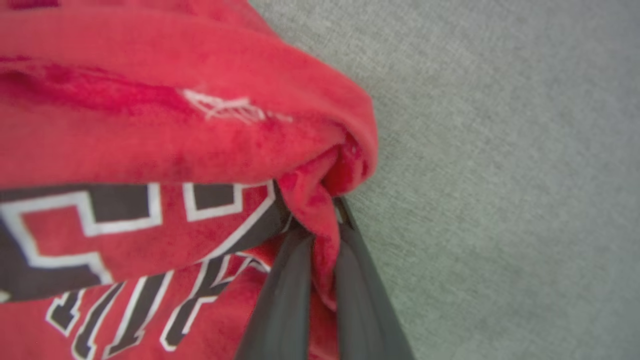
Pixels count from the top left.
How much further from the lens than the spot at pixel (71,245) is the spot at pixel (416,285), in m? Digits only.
0.048
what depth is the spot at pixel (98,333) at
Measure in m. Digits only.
0.082
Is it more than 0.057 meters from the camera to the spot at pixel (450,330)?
Yep
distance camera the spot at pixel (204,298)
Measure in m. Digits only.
0.086
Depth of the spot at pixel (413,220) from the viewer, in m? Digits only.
0.101
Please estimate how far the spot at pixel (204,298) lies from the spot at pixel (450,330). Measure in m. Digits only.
0.107
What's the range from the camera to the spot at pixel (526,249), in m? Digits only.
0.110
